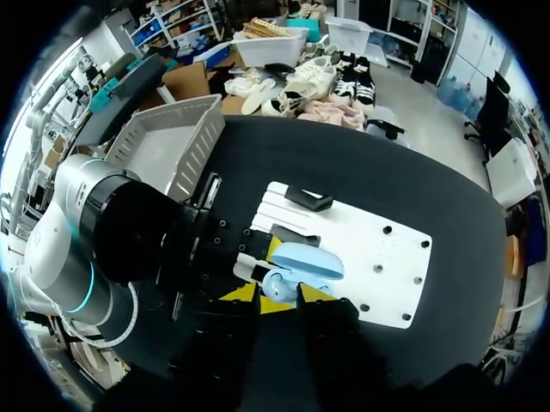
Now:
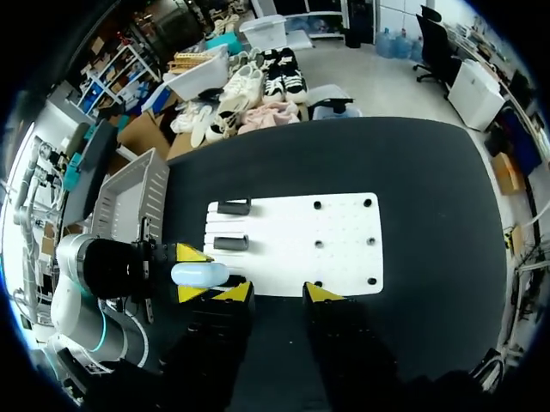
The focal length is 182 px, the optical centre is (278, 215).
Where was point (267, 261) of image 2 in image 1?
hidden
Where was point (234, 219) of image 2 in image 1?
[297, 210]
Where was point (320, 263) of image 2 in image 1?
[373, 288]
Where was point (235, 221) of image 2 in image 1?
[299, 214]
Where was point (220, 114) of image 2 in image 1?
[286, 92]
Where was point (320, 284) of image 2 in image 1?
[367, 308]
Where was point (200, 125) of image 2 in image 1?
[258, 95]
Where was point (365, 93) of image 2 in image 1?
[413, 129]
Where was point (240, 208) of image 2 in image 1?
[312, 202]
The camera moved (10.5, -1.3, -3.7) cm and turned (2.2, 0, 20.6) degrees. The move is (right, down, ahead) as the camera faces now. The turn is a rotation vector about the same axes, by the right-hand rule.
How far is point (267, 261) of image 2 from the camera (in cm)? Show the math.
Match in image 1: hidden, so can't triangulate
Depth by eye ≈ 27.6 cm
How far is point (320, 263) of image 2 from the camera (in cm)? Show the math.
Match in image 1: (373, 288)
Lens distortion: too large to triangulate
Depth by eye ≈ 25.7 cm
